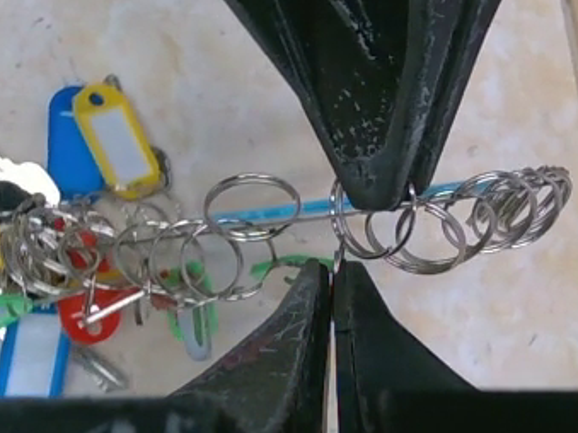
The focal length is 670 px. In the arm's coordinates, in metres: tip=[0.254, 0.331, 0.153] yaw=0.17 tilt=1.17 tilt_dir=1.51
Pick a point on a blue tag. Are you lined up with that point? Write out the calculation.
Blue tag: pixel (72, 167)
Spot straight below the gripper: (175, 303)
Offset right in the picture ≈ -0.042 m
Offset up in the picture ≈ 0.050 m
Picture right, in the arm's axes = (cos(yaw), sin(yaw)) = (cos(0.17), sin(0.17)) = (0.986, 0.169)
Picture up, in the arm's axes = (-sin(yaw), cos(yaw)) = (-0.169, 0.986)
Move = offset right × picture right + offset up × picture up = -0.042 × (0.986, 0.169) + 0.050 × (-0.169, 0.986) = (-0.050, 0.042) m
Goal = tip + move = (0.254, 0.331) + (-0.050, 0.042) = (0.204, 0.373) m
Length of the move = √((-0.050)² + 0.042²) = 0.065 m
Lined up (within 0.02 m)? 0.065 ≥ 0.02, so no
